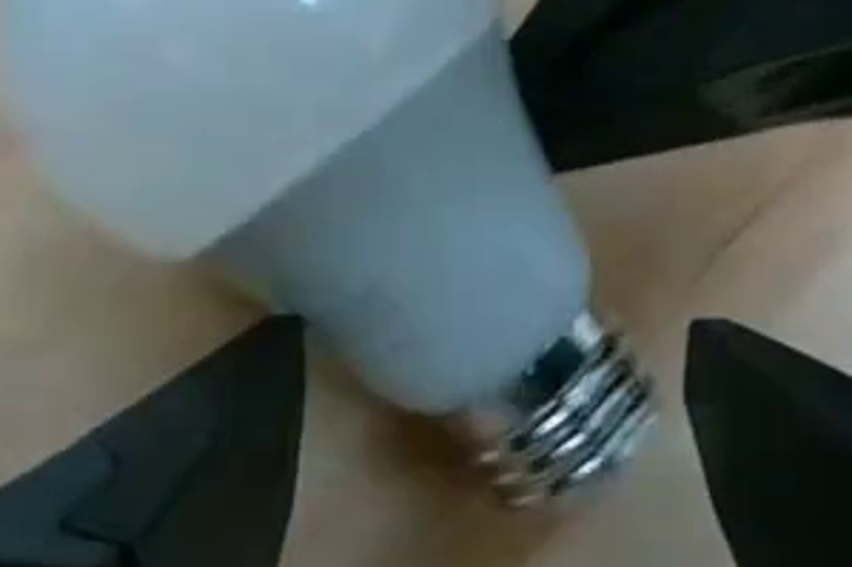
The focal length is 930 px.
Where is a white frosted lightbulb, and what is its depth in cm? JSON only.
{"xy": [266, 15], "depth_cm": 9.1}
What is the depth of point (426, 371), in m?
0.107
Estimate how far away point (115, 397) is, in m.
0.110
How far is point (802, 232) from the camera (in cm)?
15.8
